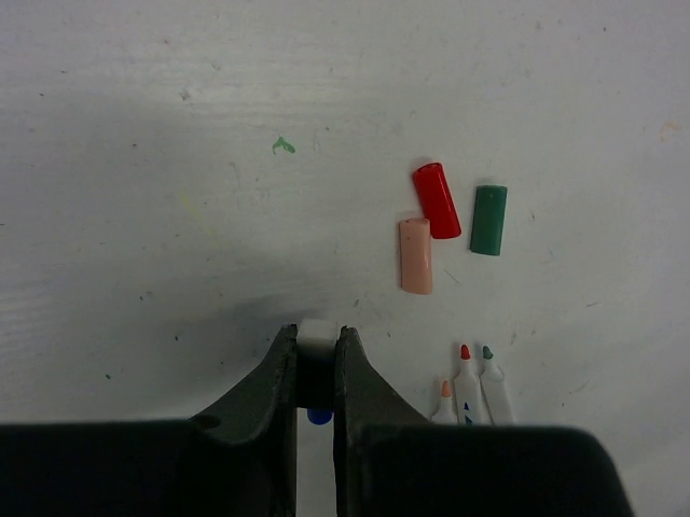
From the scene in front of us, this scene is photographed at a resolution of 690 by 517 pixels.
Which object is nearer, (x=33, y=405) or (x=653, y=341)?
(x=33, y=405)

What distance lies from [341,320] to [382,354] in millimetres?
29

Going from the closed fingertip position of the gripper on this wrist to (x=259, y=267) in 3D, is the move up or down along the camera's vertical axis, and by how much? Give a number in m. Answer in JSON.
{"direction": "up", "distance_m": 0.022}

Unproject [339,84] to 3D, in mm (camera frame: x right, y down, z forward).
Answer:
(-4, -62, 147)

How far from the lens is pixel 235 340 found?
0.15m

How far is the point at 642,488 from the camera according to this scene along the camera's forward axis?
34.7 cm

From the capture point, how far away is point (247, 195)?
143mm

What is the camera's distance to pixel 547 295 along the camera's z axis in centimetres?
22.8

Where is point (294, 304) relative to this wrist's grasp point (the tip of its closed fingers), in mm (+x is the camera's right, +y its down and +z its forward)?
(-14, -8, 14)

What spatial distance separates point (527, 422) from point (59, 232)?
0.25m

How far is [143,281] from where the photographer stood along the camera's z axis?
135 millimetres

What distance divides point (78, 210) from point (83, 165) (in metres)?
0.01

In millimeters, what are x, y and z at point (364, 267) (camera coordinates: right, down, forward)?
(5, 2, 171)

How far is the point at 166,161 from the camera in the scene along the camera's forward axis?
5.10 inches

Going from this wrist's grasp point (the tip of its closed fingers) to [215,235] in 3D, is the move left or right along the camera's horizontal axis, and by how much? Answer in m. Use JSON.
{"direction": "left", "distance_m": 0.038}

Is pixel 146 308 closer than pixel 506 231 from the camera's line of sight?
Yes

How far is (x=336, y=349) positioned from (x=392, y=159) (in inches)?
3.21

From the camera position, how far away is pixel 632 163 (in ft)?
0.76

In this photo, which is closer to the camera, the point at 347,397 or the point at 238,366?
the point at 347,397

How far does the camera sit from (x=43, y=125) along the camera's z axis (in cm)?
11.4

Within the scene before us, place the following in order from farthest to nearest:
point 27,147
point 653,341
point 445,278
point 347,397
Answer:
1. point 653,341
2. point 445,278
3. point 27,147
4. point 347,397

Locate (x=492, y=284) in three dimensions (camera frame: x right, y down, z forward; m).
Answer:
(0.069, 0.011, 0.207)

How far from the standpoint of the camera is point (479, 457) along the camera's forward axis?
0.105ft

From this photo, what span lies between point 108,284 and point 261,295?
0.163ft

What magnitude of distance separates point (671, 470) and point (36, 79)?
1.638 feet

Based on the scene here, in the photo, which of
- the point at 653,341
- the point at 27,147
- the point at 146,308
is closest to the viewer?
the point at 27,147

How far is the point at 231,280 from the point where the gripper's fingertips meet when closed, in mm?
39
